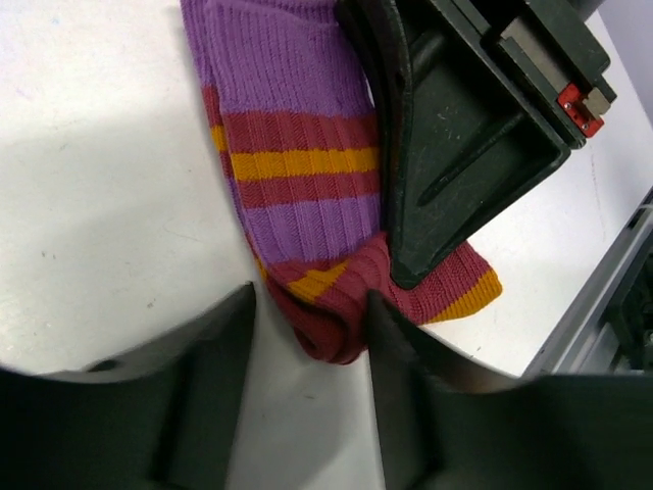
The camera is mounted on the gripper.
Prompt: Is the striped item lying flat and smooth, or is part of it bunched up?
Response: Its lower part is bunched and folded over near your fingertips.

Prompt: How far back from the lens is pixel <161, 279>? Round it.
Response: about 14 centimeters

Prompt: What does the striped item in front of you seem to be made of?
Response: Ribbed knitted fabric

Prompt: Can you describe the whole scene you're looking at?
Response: A purple sock with maroon and orange-yellow stripes lies on a white surface, partly bunched up. A black gripper-like part with a small red piece reaches in over it from the upper right, and my own dark, blurry fingers are at the bottom. A grey metal rail runs along the right edge.

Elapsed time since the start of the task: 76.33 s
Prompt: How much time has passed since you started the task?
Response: 76.33 seconds have passed since I started the task.

